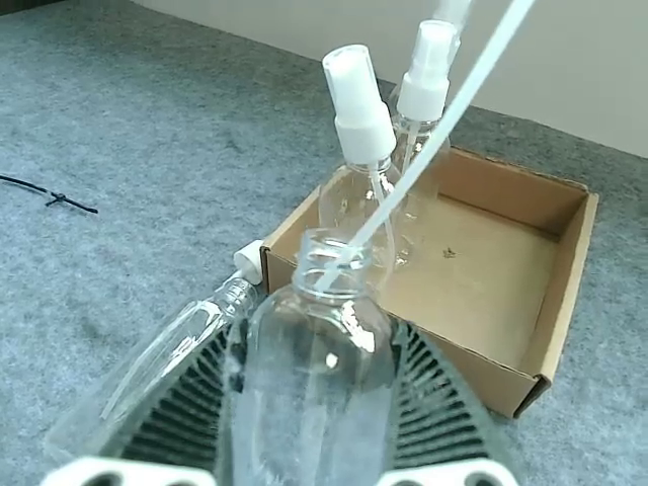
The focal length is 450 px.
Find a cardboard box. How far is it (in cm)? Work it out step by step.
Location: (567, 263)
Edge pixels: (411, 261), (573, 308)
Size in pixels = sqrt((573 - 411)**2 + (308 - 261)**2) = 169 px
Actual size ~ 10.1 cm
Depth = focal length * actual size / size in pixels = 450 * 10.1 / 169 = 26.9 cm
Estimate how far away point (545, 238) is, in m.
0.32
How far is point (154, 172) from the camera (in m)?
0.35
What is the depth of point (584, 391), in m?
0.24
